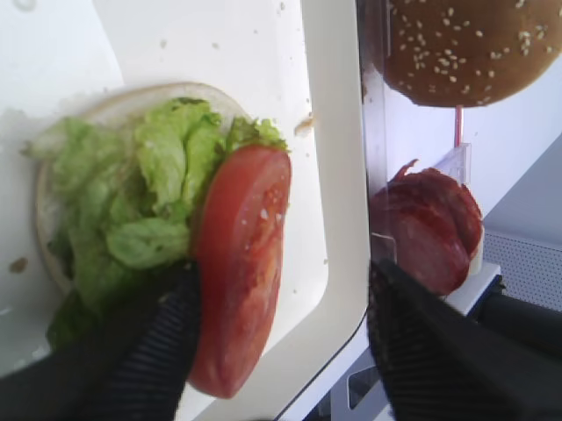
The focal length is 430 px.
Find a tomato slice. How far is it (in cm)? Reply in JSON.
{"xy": [239, 249], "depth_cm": 13.4}
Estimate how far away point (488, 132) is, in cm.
42.3
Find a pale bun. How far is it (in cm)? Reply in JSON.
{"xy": [127, 105], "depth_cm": 13.1}
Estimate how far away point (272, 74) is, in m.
0.191
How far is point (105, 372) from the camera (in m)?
0.066
